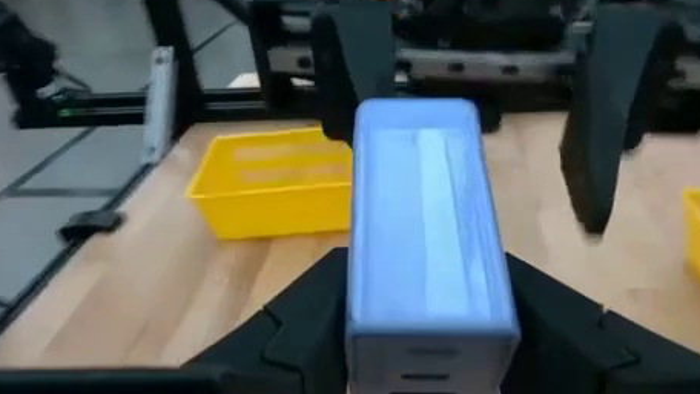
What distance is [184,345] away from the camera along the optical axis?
35.6 cm

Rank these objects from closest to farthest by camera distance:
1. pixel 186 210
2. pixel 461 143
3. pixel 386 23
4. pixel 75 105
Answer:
pixel 461 143
pixel 386 23
pixel 186 210
pixel 75 105

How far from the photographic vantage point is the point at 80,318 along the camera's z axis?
392 millimetres

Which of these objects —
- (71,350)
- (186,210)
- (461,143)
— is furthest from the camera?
(186,210)

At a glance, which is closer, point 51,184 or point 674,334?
point 674,334

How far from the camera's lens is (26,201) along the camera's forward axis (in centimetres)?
234.8

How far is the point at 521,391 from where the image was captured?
0.269 ft

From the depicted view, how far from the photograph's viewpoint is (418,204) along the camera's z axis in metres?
0.088

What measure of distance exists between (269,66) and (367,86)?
2.48 inches

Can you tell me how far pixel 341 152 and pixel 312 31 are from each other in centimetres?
33.5

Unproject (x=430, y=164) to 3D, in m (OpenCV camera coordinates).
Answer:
(0.015, -0.006, 0.094)

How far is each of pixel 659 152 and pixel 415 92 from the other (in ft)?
1.347

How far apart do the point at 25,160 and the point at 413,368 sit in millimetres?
3191

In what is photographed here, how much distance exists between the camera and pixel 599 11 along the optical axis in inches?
6.11

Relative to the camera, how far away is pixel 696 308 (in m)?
0.329

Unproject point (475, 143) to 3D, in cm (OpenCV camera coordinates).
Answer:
(2.5, -1.1, 9.7)

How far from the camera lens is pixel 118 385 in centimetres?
3.5

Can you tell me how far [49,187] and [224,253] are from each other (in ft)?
7.887

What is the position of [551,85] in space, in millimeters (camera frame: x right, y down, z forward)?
(80, -44, 192)

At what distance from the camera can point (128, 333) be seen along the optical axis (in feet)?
1.223

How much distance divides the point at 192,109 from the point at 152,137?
84 mm

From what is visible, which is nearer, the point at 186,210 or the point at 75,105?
the point at 186,210

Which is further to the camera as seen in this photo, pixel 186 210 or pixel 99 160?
pixel 99 160
